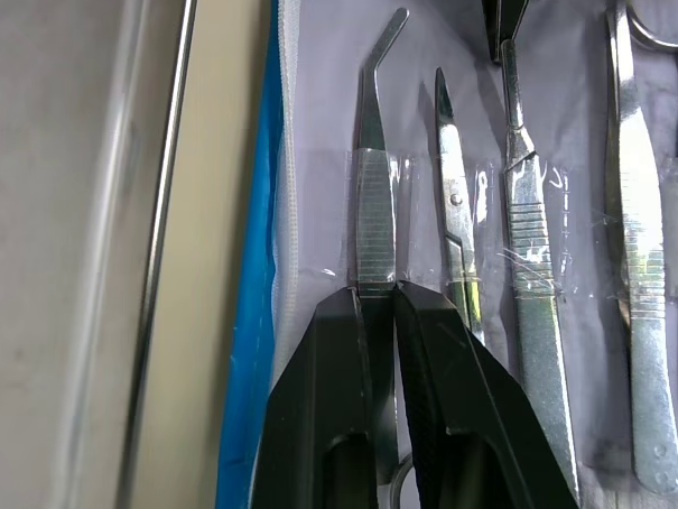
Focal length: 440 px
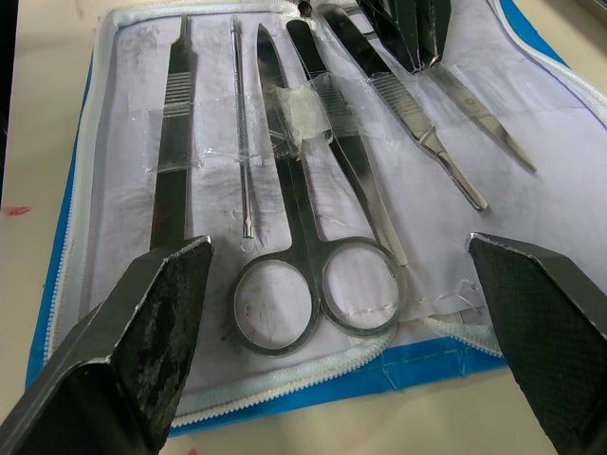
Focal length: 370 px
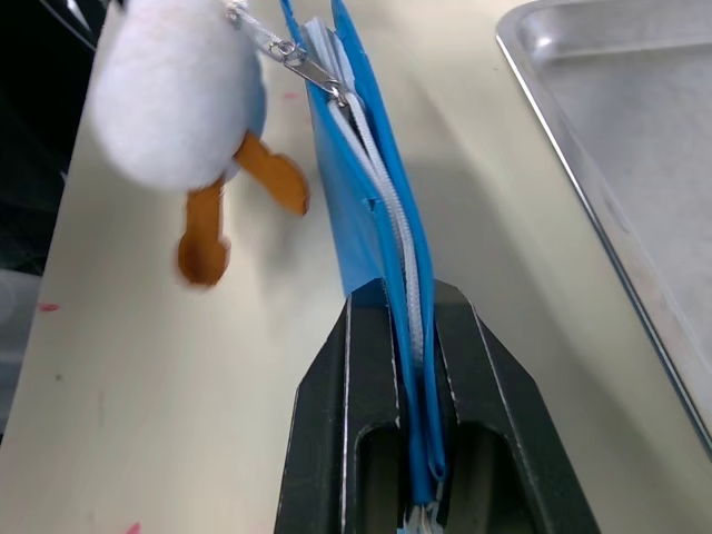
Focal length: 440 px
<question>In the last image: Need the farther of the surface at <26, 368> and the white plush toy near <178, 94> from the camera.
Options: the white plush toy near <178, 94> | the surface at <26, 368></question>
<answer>the surface at <26, 368></answer>
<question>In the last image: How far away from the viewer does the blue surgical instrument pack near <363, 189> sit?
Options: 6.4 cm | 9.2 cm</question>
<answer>9.2 cm</answer>
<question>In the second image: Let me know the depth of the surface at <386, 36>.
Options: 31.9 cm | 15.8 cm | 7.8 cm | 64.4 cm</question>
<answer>15.8 cm</answer>
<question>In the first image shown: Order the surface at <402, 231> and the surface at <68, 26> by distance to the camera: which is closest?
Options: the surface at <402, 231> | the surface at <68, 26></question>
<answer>the surface at <402, 231></answer>
